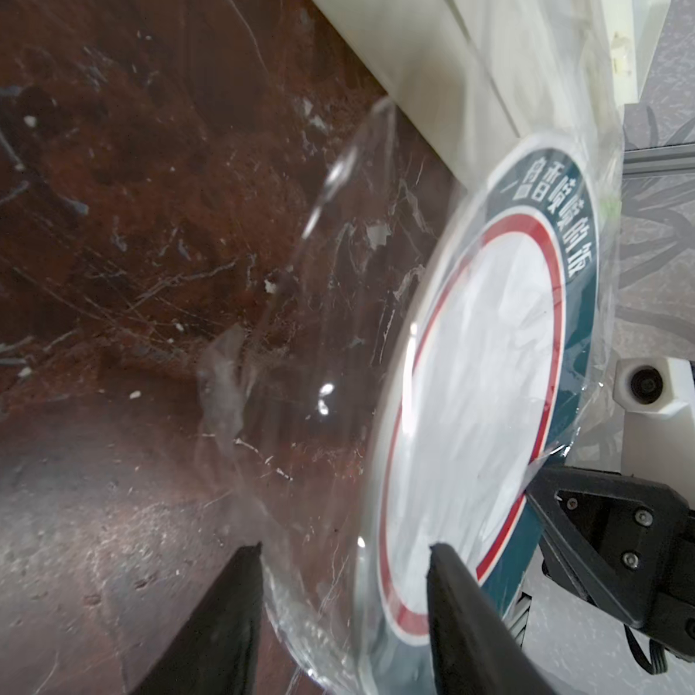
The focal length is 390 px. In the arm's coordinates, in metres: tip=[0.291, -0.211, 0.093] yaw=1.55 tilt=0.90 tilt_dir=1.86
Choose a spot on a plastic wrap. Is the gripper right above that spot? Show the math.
Plastic wrap: at (318, 357)
Spot straight below the gripper: (176, 454)
Offset right in the image: about 0.075 m
Offset up in the image: about 0.020 m
Image right, in the arm's axes = (cos(yaw), sin(yaw)) = (cos(1.55), sin(1.55)) = (0.021, 1.000)
Image up, in the arm's axes = (-sin(yaw), cos(yaw)) = (-1.000, 0.021)
Move = offset right * image right + offset up * image up = 0.075 * (0.021, 1.000) + 0.020 * (-1.000, 0.021) = (-0.018, 0.075) m
Target = tip + move = (0.291, -0.211) + (-0.018, 0.075) = (0.273, -0.136) m
Distance to move = sqrt((-0.018)^2 + 0.075^2) = 0.077 m
Lined up (within 0.02 m)? 0.077 >= 0.02, so no
